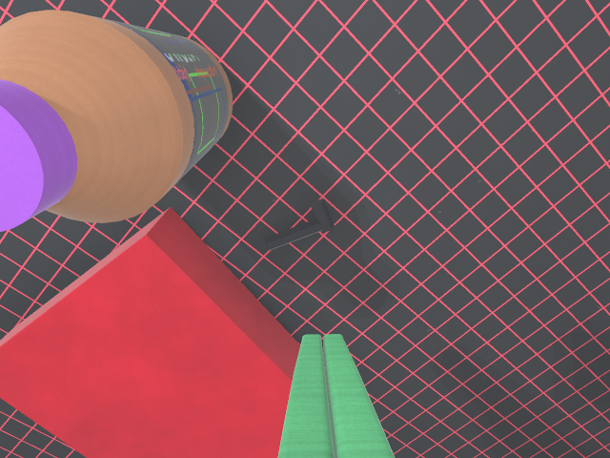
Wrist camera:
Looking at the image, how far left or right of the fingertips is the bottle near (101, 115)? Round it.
0.06 m left
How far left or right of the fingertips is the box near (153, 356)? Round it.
0.09 m left
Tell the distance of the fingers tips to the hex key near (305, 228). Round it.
0.11 m
